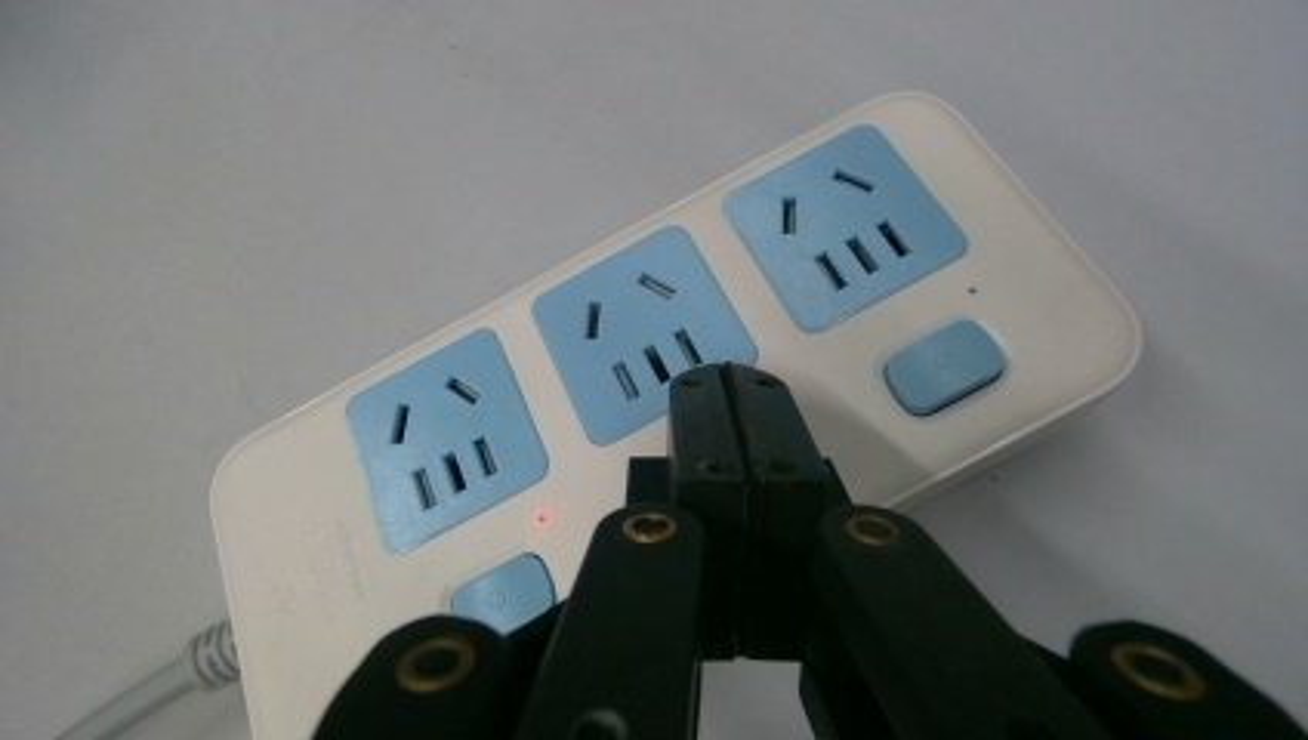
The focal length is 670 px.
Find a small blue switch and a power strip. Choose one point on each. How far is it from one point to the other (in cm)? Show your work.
Small blue switch: pixel (945, 365), depth ≈ 11.0 cm
Power strip: pixel (868, 269), depth ≈ 11.9 cm
Offset across the image ≈ 2.0 cm
Depth offset = 11.9 − 11.0 = 0.9 cm
Distance = √(offset across the image² + depth offset²) = √(2.0² + 0.9²) = 2.2 cm
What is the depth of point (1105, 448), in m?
0.13
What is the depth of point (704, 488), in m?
0.07
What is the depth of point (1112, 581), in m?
0.12
